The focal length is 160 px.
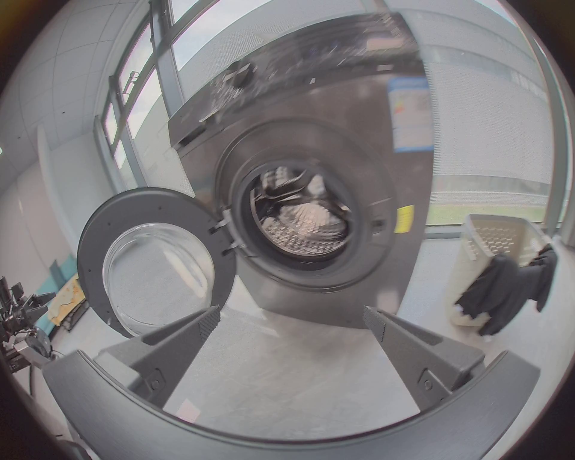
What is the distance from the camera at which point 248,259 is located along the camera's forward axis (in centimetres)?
49.8

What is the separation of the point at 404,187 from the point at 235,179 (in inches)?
13.34

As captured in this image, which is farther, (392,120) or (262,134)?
(262,134)

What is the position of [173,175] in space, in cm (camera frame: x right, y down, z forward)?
(-122.9, -58.8, 139.8)

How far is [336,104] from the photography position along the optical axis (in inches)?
7.29

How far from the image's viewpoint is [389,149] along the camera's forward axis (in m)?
0.19

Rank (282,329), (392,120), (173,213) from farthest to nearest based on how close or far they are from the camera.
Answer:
(282,329) > (173,213) > (392,120)

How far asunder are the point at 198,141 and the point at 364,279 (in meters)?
0.53

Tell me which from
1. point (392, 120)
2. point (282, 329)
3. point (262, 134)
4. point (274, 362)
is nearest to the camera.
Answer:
point (392, 120)

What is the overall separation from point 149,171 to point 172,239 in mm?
2193

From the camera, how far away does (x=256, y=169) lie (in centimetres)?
30.6

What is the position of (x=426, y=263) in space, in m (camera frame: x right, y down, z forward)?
(0.717, 0.172, 0.630)

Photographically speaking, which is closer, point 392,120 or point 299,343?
point 392,120

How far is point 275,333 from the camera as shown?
0.59 meters

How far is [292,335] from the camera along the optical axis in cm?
55.9

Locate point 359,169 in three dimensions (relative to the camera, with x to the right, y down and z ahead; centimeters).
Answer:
(11.8, -9.9, 23.3)

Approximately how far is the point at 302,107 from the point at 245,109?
0.11 m

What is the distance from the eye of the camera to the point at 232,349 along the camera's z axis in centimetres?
54.8

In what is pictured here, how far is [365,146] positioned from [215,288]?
0.48 m

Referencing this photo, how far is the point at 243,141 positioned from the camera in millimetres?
277

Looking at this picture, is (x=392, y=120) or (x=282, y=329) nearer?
(x=392, y=120)

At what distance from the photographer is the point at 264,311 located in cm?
69.6

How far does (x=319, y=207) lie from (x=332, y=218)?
6.7cm
